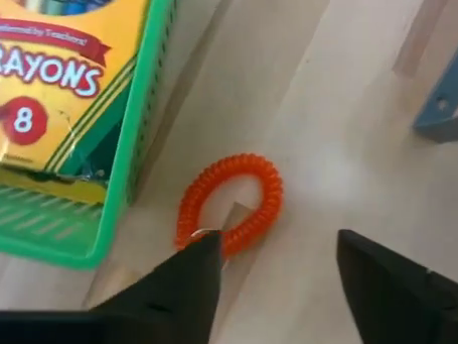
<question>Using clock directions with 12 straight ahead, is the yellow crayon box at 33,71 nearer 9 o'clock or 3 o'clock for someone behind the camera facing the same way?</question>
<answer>9 o'clock</answer>
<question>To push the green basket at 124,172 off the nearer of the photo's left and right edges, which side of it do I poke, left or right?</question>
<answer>right</answer>
